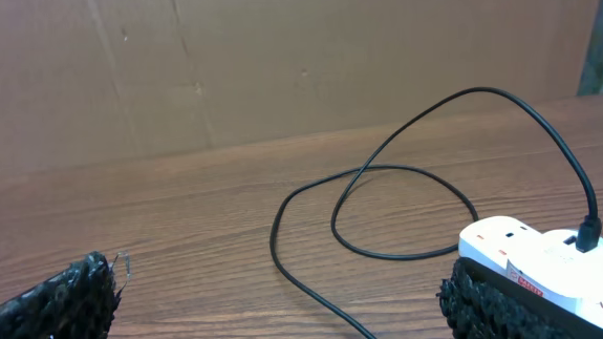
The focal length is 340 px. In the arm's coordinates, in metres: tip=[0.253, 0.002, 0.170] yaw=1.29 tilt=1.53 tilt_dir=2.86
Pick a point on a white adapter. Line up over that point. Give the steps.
White adapter: pixel (575, 277)
Where the gripper would land: below the picture
Offset right in the picture: about 0.173 m
Offset up in the picture: about 0.094 m
Picture right, in the arm's axes = (cos(yaw), sin(yaw)) = (cos(1.29), sin(1.29)) = (0.277, 0.961)
Picture up, in the arm's axes = (-sin(yaw), cos(yaw)) = (-0.961, 0.277)
Move = offset right * picture right + offset up * picture up = 0.173 * (0.277, 0.961) + 0.094 * (-0.961, 0.277) = (-0.042, 0.192) m
Goal = tip + move = (0.253, 0.002) + (-0.042, 0.192) = (0.211, 0.194) m
Distance to move = sqrt((-0.042)^2 + 0.192^2) = 0.197 m
Lined up already (within 0.02 m)? 0.197 >= 0.02, so no
